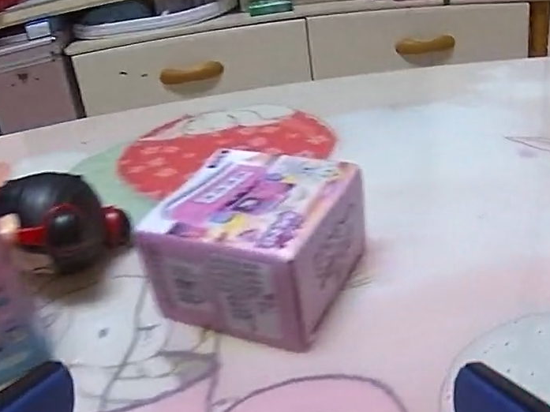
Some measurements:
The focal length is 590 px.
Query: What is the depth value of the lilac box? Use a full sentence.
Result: Measured from the camera, the lilac box is 20.7 cm away.
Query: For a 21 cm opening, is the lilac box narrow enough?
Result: yep
